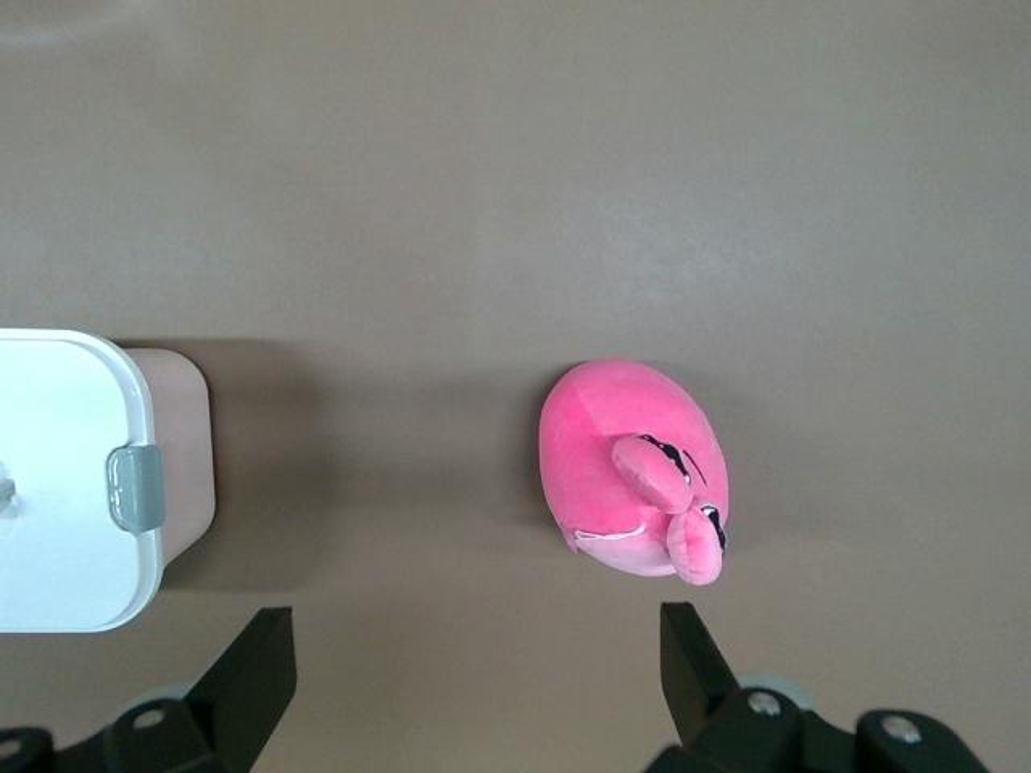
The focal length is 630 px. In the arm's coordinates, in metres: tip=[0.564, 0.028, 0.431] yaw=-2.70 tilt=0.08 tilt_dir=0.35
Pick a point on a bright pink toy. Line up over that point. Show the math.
Bright pink toy: pixel (632, 458)
Spot straight below the gripper: (540, 401)
Offset right in the image ≈ 0.067 m
Offset up in the image ≈ -0.013 m
Image right, in the arm's axes = (cos(yaw), sin(yaw)) = (cos(-2.70), sin(-2.70)) = (-0.904, -0.427)
Image up, in the arm's axes = (-sin(yaw), cos(yaw)) = (0.427, -0.904)
Move = offset right · image right + offset up · image up = 0.067 · (-0.904, -0.427) + (-0.013) · (0.427, -0.904) = (-0.066, -0.017) m
Goal = tip + move = (0.564, 0.028) + (-0.066, -0.017) = (0.498, 0.011) m
Length of the move = √((-0.066)² + (-0.017)²) = 0.068 m
Lined up before the move (within 0.02 m)? 0.068 ≥ 0.02, so no
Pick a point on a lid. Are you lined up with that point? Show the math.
Lid: pixel (81, 459)
Spot straight below the gripper: (540, 401)
Offset right in the image ≈ -0.335 m
Offset up in the image ≈ -0.021 m
Image right, in the arm's axes = (cos(yaw), sin(yaw)) = (cos(-2.70), sin(-2.70)) = (-0.904, -0.427)
Image up, in the arm's axes = (-sin(yaw), cos(yaw)) = (0.427, -0.904)
Move = offset right · image right + offset up · image up = -0.335 · (-0.904, -0.427) + (-0.021) · (0.427, -0.904) = (0.294, 0.162) m
Goal = tip + move = (0.564, 0.028) + (0.294, 0.162) = (0.858, 0.190) m
Length of the move = √(0.294² + 0.162²) = 0.336 m
Lined up (within 0.02 m)? 0.336 ≥ 0.02, so no
